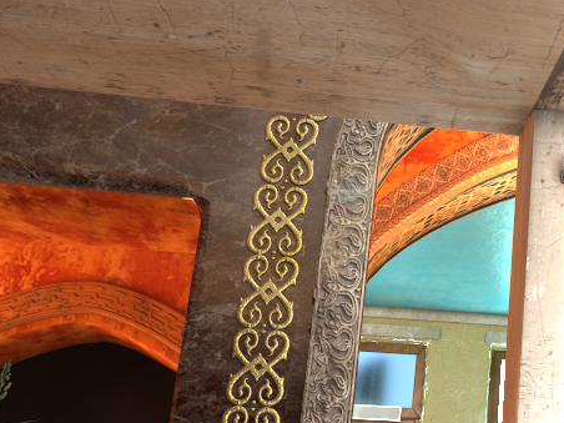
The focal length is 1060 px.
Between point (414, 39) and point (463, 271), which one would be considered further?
point (463, 271)

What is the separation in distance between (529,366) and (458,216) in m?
6.76

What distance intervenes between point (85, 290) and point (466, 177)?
291 cm

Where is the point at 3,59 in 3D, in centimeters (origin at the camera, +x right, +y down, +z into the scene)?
(-73, -41, 317)

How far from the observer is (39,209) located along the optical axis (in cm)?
567

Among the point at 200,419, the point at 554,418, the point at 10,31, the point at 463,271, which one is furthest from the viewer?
the point at 463,271

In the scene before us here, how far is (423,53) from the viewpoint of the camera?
2834 mm

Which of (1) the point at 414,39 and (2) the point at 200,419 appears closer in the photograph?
(1) the point at 414,39

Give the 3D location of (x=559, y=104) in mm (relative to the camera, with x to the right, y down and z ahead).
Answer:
(780, -308, 2972)

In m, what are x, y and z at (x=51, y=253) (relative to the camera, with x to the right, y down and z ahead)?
(-1.59, 0.31, 8.49)

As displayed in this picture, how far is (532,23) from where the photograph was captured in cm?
252

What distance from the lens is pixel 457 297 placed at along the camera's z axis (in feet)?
49.4

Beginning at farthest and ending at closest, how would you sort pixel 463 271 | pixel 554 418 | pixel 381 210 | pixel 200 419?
pixel 463 271
pixel 381 210
pixel 200 419
pixel 554 418

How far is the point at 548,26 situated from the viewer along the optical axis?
99.4 inches

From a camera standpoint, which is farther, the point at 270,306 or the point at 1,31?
the point at 270,306

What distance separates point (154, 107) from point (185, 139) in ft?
0.70

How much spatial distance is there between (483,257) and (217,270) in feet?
26.5

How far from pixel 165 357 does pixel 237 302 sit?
10.8 ft

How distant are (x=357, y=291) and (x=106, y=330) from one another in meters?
3.83

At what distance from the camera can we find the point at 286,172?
5.24 m

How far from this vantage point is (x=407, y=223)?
840 centimetres

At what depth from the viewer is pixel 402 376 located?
631 inches

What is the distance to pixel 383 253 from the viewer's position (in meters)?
8.94
